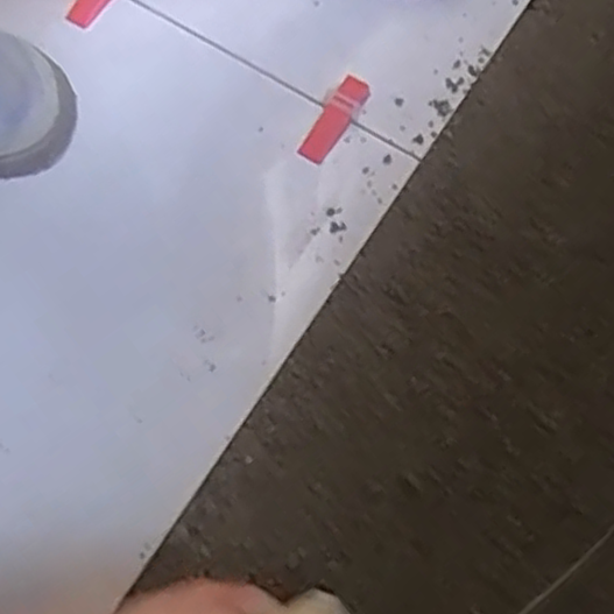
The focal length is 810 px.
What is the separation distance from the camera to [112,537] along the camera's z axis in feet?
1.692

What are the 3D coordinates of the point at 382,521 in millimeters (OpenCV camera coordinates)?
(47, 134, 511)

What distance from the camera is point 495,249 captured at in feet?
1.903

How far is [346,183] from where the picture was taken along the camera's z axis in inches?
23.08

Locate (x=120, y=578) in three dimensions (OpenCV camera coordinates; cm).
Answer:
(-11.4, 16.6, 50.7)

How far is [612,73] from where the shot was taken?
63.8cm

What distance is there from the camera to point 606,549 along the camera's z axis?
509 mm

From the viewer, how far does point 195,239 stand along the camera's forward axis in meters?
0.573

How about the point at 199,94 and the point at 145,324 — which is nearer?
the point at 145,324

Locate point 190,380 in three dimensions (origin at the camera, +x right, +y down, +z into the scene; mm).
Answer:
(-77, 48, 538)

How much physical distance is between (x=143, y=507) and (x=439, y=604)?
0.628 feet

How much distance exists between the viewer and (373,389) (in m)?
0.541

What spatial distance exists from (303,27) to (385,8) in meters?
0.067

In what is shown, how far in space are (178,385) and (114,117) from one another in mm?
218

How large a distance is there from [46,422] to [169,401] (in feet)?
0.268

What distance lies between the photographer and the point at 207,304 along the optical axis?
0.555 m

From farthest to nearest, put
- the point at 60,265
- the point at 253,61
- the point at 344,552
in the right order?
the point at 253,61
the point at 60,265
the point at 344,552

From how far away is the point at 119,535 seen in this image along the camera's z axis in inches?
20.30

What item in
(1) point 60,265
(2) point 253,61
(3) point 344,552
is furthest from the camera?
(2) point 253,61

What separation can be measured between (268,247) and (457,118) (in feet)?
0.578

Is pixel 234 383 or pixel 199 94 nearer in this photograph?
pixel 234 383

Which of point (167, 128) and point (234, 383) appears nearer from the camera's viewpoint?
point (234, 383)

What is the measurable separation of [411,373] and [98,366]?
0.685 feet
